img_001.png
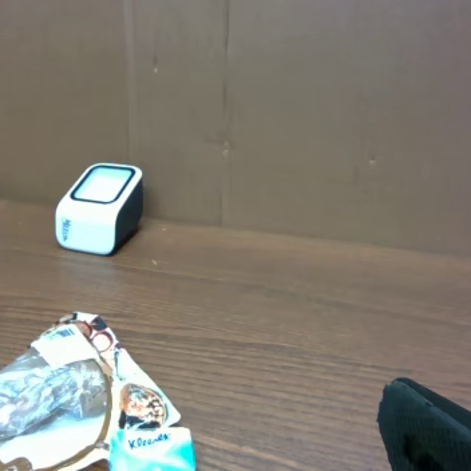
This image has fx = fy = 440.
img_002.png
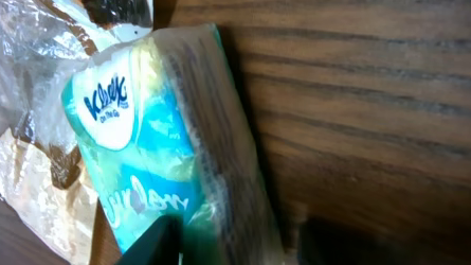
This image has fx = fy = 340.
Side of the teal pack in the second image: left.
